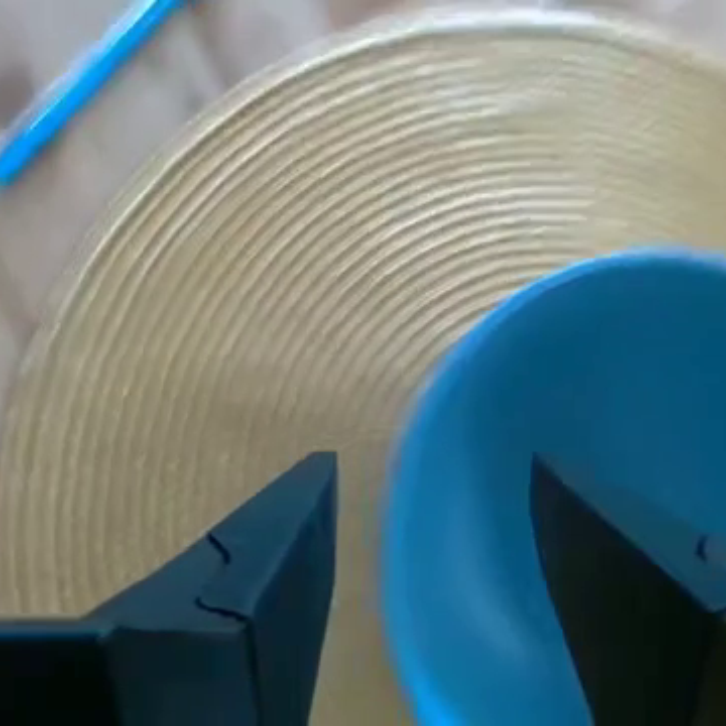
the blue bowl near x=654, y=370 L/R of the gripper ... right
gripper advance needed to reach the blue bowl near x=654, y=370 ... 9 centimeters
